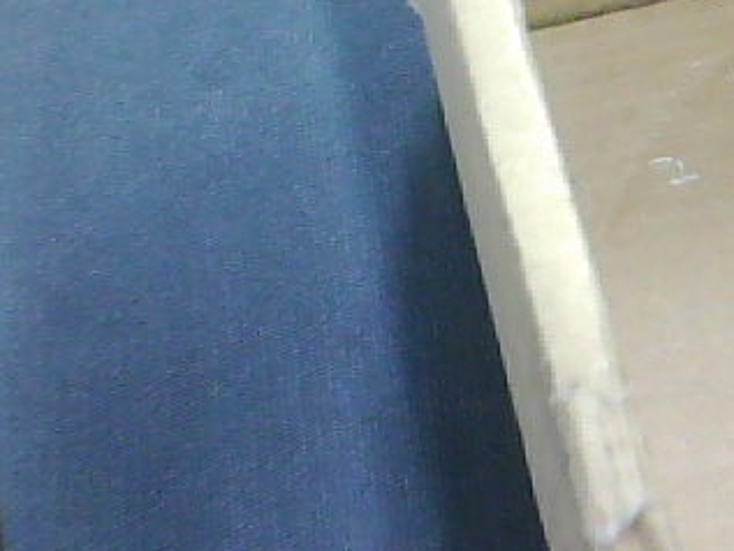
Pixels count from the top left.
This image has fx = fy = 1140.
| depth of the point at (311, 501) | 34.8 centimeters |
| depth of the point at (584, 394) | 10.3 centimeters |
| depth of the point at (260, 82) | 39.8 centimeters |
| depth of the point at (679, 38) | 34.4 centimeters |
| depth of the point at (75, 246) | 38.1 centimeters |
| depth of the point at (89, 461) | 35.7 centimeters |
